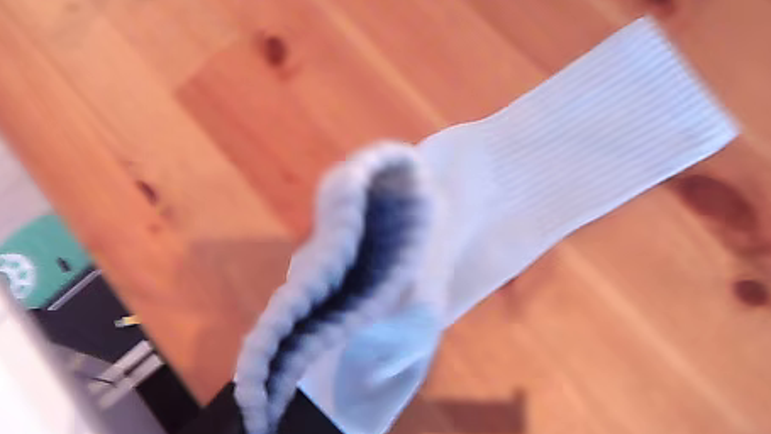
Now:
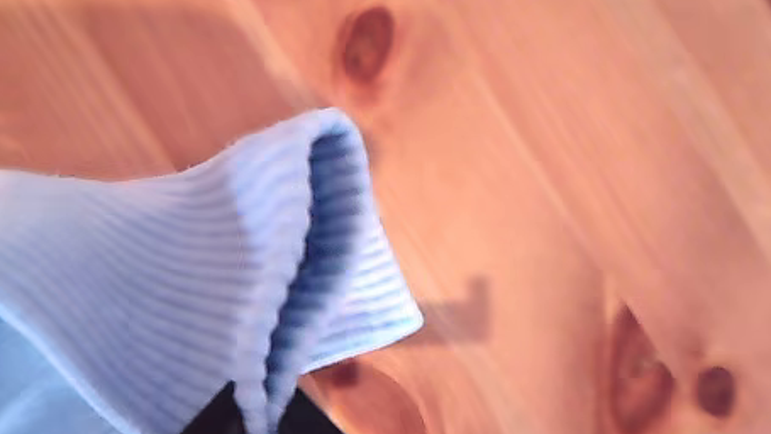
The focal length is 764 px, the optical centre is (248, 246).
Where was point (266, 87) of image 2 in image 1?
[597, 18]
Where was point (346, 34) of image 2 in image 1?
out of view
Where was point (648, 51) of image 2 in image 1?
out of view
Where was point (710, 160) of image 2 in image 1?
out of view
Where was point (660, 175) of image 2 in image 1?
out of view
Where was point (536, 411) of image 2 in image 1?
out of view
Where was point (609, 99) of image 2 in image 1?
out of view
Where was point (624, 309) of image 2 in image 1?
out of view
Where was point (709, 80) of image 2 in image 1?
out of view
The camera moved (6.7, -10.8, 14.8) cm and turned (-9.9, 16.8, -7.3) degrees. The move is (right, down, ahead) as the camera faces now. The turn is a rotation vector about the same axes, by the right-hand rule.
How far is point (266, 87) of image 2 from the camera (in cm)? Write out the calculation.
Match in image 1: (597, 18)
Lens distortion: small
Without the rotation = (597, 18) rotated by (9.9, -16.8, 7.3) degrees = (398, -74)
Shift in y = -74 − 87 = -161 px
Pixels from centre = -74 − 246 = -320 px
Depth = (focal length × move down − pixels from centre × move ahead) / shift = (764 × (-10.8) − (-320) × 14.8) / (-161) = (-8251.2 − (-4736)) / (-161) = -3515.2 / (-161) = 21.8 cm
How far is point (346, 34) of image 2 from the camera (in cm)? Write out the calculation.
Match in image 1: out of view, so can't triangulate
Estimated depth ≈ 22.8 cm
